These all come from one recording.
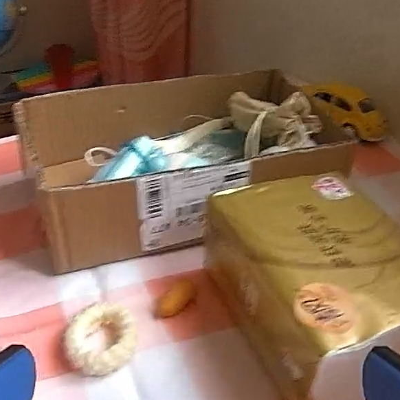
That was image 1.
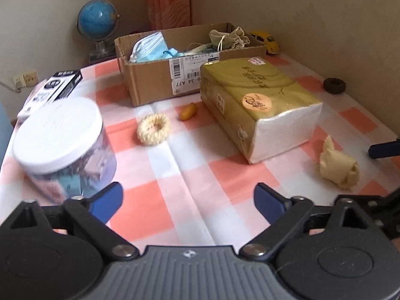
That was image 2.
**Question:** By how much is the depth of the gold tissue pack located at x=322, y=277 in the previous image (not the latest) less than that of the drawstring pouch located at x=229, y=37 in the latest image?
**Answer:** 10.0 centimetres

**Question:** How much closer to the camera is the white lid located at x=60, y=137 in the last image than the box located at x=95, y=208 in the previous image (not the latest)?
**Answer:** 13.0 centimetres

